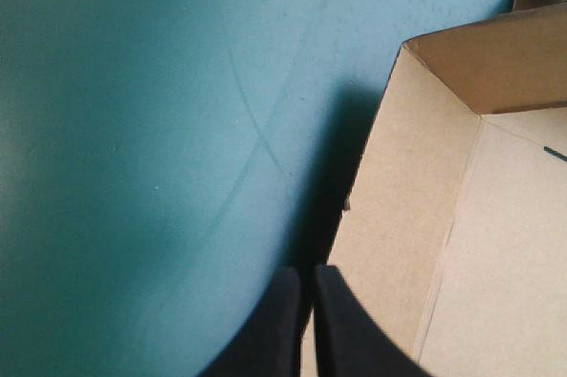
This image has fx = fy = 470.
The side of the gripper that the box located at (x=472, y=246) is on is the right.
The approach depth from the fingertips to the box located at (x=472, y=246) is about 181 mm.
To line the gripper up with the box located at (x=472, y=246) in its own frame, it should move 115 mm right and 85 mm down.
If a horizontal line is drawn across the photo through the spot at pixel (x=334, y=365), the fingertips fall above it.
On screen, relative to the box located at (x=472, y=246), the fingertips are lower.
